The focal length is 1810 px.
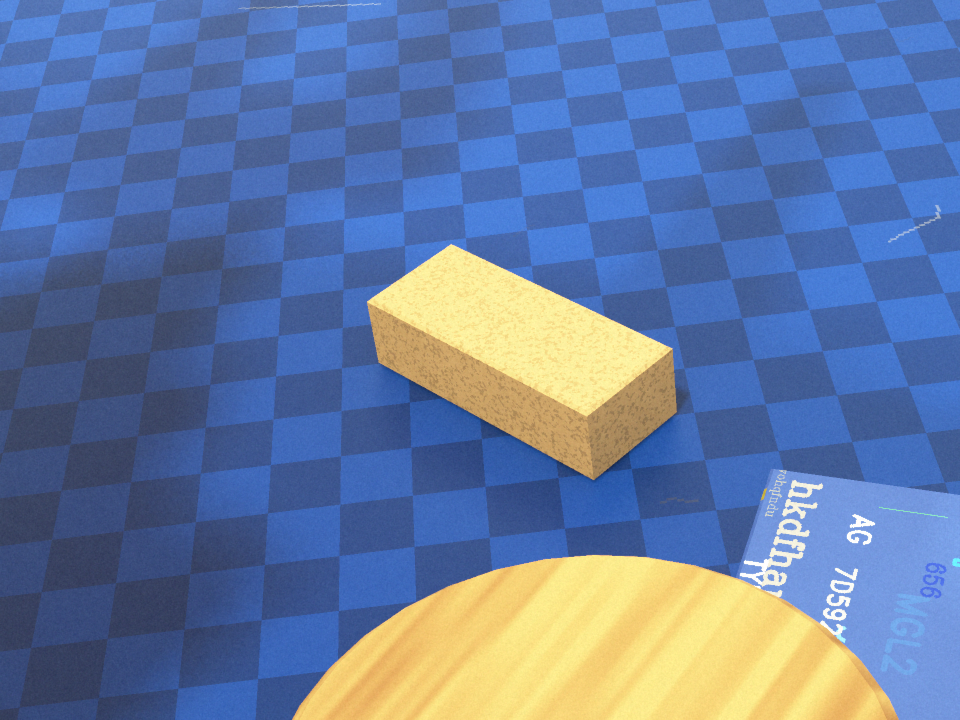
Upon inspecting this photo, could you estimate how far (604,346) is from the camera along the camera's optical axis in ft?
1.370

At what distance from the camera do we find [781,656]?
0.757 ft

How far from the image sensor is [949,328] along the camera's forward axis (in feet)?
1.446

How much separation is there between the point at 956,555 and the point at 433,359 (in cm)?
14.0

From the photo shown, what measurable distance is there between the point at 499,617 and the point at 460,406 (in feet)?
0.648

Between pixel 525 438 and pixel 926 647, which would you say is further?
pixel 525 438

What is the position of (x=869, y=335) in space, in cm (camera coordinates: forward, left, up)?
(44.2, -9.5, 0.6)

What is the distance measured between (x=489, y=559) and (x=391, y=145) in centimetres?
17.9

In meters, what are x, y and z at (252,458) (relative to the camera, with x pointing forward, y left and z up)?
(0.433, 0.054, -0.024)

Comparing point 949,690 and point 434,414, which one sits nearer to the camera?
point 949,690

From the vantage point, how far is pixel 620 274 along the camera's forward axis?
47.4 cm

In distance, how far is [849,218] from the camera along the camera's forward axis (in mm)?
481

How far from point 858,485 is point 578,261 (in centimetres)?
13.6

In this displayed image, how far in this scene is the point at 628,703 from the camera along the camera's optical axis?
228 millimetres

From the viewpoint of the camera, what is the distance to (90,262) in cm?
50.8

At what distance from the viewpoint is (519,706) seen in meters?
0.229

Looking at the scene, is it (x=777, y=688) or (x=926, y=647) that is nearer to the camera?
(x=777, y=688)

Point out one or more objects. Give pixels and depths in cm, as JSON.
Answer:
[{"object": "box", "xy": [525, 359], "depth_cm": 41.7}]
